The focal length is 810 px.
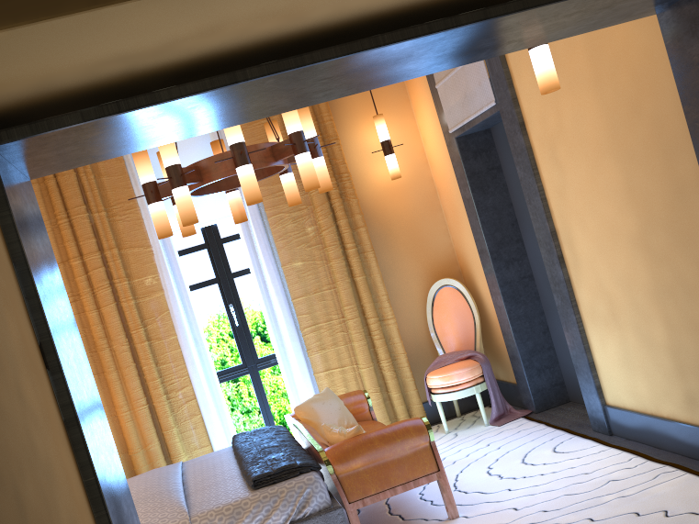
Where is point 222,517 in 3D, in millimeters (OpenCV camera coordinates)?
(-634, 1278, 4016)

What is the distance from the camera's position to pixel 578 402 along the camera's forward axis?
6.05 metres

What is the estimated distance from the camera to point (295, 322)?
257 inches

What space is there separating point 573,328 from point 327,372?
214 cm

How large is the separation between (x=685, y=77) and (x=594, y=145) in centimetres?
118

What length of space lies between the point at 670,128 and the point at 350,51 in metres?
1.97

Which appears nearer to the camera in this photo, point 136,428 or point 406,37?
point 406,37

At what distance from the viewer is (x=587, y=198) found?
181 inches

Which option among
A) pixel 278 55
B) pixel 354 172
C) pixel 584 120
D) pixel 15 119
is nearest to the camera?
pixel 15 119

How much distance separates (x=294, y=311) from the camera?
6535 mm

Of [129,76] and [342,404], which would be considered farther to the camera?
[342,404]

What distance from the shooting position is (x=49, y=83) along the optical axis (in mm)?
2098

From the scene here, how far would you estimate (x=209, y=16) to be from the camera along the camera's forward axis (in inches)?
77.8

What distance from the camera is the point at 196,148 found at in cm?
673

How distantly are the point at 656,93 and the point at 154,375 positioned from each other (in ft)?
13.4

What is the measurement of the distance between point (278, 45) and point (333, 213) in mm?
4152

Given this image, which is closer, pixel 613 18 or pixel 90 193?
pixel 613 18

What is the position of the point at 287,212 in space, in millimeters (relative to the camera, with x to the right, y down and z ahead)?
(-488, -391, 6470)

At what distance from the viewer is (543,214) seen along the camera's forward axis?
5082 millimetres

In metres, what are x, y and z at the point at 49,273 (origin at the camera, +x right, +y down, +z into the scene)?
(-0.92, 0.04, 2.49)

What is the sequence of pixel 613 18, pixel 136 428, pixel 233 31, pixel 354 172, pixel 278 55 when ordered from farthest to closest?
pixel 354 172 → pixel 136 428 → pixel 613 18 → pixel 278 55 → pixel 233 31

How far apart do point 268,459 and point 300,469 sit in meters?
0.31

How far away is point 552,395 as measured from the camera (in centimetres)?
615
